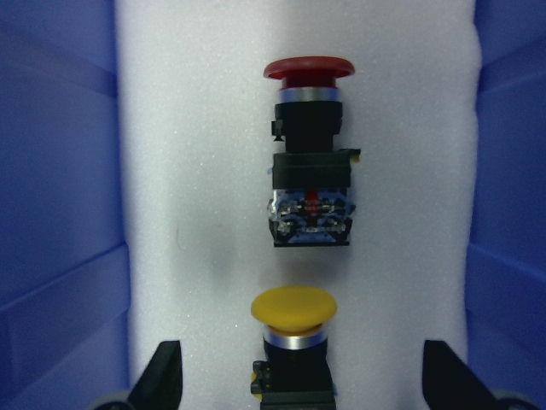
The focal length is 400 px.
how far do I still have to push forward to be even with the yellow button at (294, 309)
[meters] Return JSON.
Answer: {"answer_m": 0.014}
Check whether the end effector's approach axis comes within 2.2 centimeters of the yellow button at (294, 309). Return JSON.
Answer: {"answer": true}
